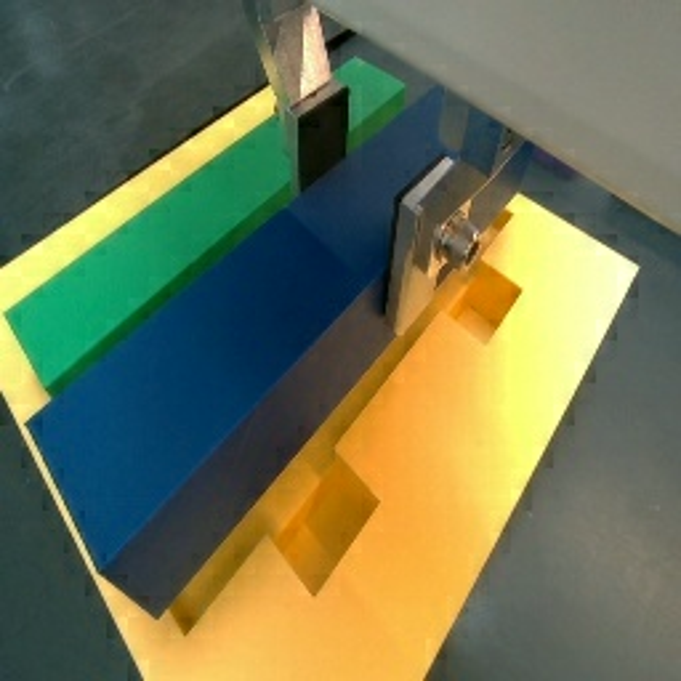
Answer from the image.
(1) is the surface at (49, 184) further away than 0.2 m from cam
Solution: yep
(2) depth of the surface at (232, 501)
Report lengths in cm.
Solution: Approximately 11.3 cm.
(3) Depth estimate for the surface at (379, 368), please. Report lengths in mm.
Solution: About 181 mm from the camera.
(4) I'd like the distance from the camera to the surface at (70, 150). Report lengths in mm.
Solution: Roughly 293 mm.
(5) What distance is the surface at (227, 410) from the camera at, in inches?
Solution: Somewhere near 3.9 in.
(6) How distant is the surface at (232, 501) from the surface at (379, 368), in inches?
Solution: Straight line: 3.4 in.
